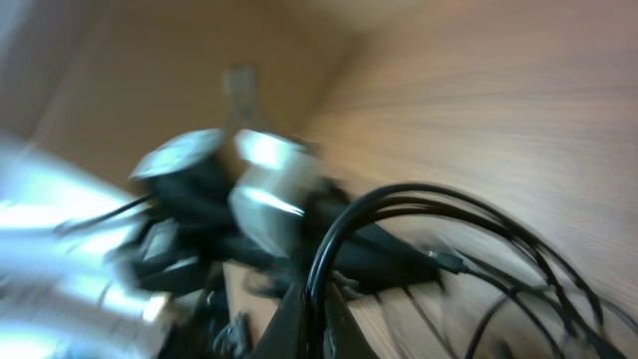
Input: Could you estimate how far the surface at column 623, row 236 is from the camera (cm)? Tell me briefly.
Output: The surface at column 623, row 236 sits about 21.6 cm away.
Input: What is the distance between the camera and the surface at column 477, row 52 (cm)? Tell me briefly.
Output: Roughly 44.9 cm from the viewpoint.
Input: Now determine: the surface at column 563, row 19 or the surface at column 618, row 297, which is farther from the camera? Tell me briefly.
Output: The surface at column 563, row 19 sits farther back.
Input: Which lies at a shorter distance from the camera: the surface at column 600, row 265 or the surface at column 17, row 162? Tell me briefly.
Output: The surface at column 600, row 265, I think.
Input: Tell me the distance from the viewpoint to the surface at column 615, row 39. Report lengths in cm. Tell me briefly.
Output: I'd estimate 29.0 cm.
Input: Work out how far the surface at column 618, row 297 is from the surface at column 563, row 19. Report lengths in cm. Tell me briefly.
Output: Looks like 30.1 cm.
